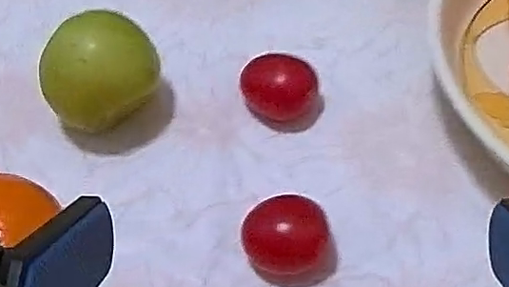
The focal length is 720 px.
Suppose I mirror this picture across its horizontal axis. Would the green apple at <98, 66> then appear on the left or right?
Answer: Left
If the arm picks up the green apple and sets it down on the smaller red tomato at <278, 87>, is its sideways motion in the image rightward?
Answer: Yes
